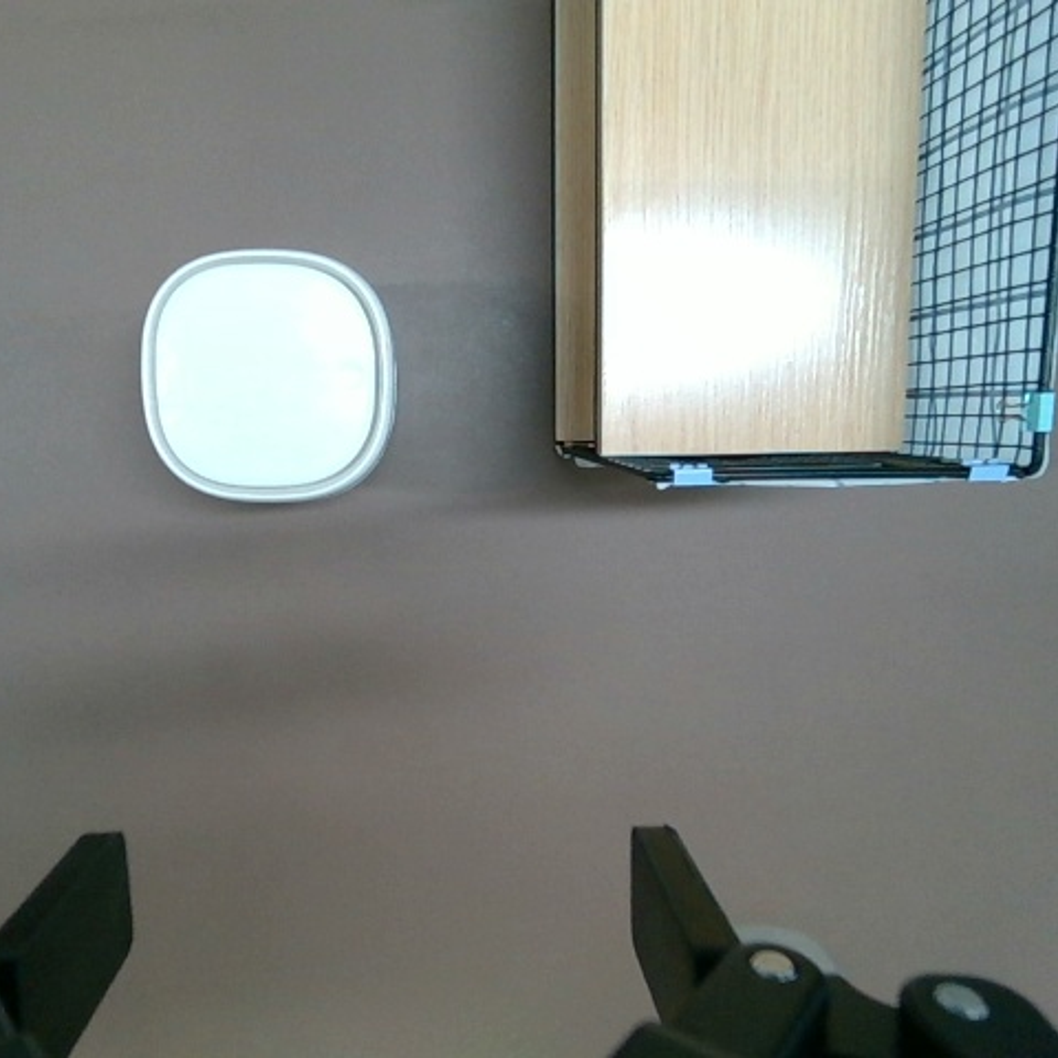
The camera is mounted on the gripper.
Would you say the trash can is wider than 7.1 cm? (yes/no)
Yes
